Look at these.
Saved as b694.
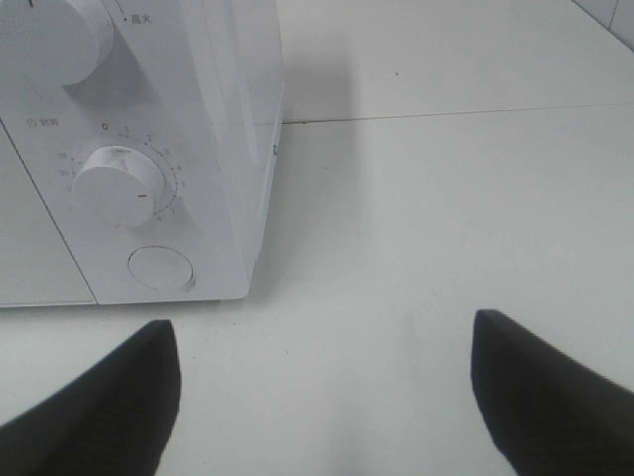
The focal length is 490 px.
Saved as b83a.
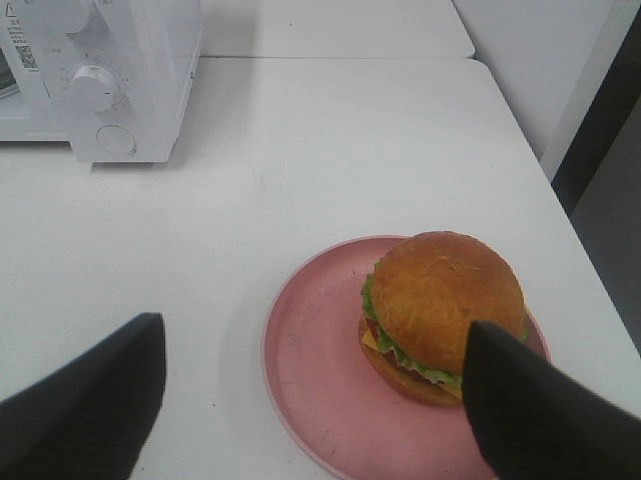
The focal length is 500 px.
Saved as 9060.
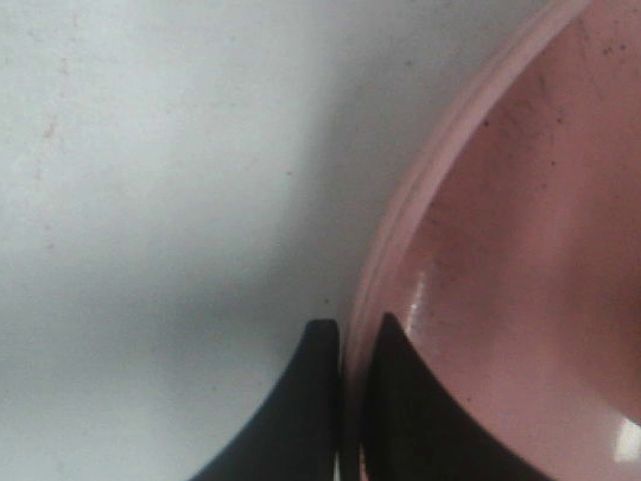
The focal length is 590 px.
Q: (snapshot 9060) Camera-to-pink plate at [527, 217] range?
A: 12.1 centimetres
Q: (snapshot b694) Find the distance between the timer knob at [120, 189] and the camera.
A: 22.8 centimetres
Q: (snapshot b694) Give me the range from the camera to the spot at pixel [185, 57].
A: 20.4 centimetres
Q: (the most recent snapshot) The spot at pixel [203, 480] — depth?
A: 6.6 centimetres
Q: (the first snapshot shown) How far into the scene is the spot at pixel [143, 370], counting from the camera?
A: 11.0 centimetres
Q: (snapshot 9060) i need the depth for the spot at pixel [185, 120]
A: 11.5 centimetres
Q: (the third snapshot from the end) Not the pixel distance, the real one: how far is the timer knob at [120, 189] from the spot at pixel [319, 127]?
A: 30.0 centimetres
